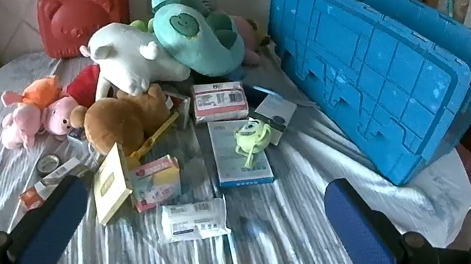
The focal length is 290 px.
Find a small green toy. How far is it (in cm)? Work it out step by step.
Location: (253, 138)
Endpoints: (239, 153), (265, 122)
Apparent size = √((265 − 239)² + (153 − 122)²) = 40 px
True size ≈ 7.6 cm
Distance = focal length × true size ÷ apparent size = 290 × 7.6 ÷ 40 = 55.1 cm
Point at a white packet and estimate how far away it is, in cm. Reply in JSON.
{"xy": [193, 213], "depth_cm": 41.9}
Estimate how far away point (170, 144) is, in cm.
57.5
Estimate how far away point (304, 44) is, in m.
0.64
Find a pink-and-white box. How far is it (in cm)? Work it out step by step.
Location: (221, 101)
Endpoints: (192, 104), (246, 99)
Apparent size = √((246 − 192)² + (104 − 99)²) = 54 px
True size ≈ 11.6 cm
Distance = focal length × true size ÷ apparent size = 290 × 11.6 ÷ 54 = 62.3 cm
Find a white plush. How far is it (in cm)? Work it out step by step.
Location: (134, 61)
Endpoints: (112, 85), (156, 39)
Apparent size = √((156 − 112)² + (85 − 39)²) = 64 px
True size ≈ 12.4 cm
Distance = focal length × true size ÷ apparent size = 290 × 12.4 ÷ 64 = 56.2 cm
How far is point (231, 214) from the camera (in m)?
0.44
